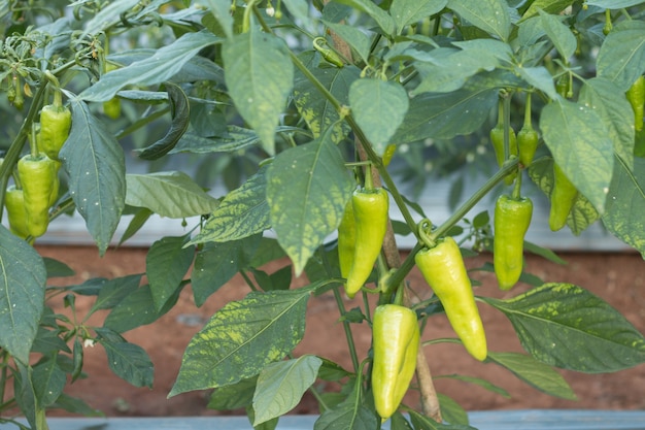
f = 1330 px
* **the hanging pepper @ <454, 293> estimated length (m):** 0.100
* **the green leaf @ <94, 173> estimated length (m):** 0.122
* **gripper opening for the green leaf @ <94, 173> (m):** 0.046
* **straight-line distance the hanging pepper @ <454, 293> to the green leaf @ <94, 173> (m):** 0.305
